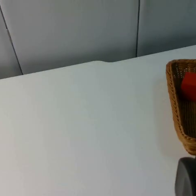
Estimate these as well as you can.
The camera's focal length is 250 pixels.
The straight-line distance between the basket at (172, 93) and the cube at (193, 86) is 0.064 m.
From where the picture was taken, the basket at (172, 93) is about 0.589 m away.
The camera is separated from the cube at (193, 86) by 0.613 m.
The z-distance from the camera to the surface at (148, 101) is 0.656 m.
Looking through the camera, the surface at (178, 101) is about 0.641 m away.
